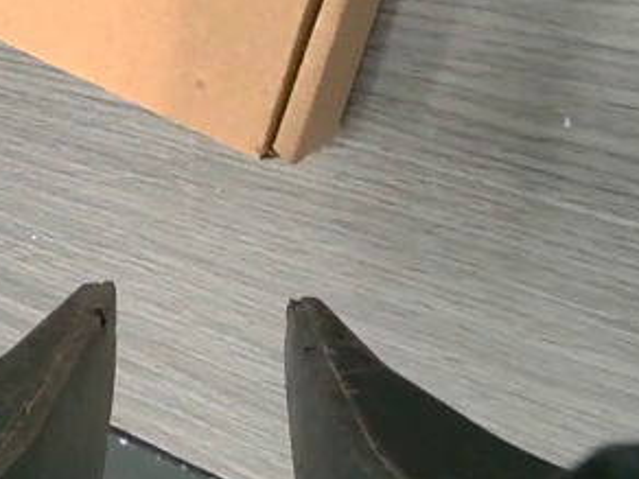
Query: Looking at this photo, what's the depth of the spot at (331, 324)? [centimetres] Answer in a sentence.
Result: The camera is separated from the spot at (331, 324) by 12.5 centimetres.
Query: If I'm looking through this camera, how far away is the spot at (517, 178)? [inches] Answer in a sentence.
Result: The spot at (517, 178) is at a depth of 8.0 inches.
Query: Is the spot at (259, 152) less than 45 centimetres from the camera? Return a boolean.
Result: true
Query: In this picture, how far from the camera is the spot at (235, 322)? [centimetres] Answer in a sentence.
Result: The spot at (235, 322) sits 25.0 centimetres from the camera.
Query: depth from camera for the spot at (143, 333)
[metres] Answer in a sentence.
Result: Along the camera's viewing axis, the spot at (143, 333) is 0.265 metres out.
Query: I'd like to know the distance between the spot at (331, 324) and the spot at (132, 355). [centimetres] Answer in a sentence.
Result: The actual distance between the spot at (331, 324) and the spot at (132, 355) is close to 16.0 centimetres.
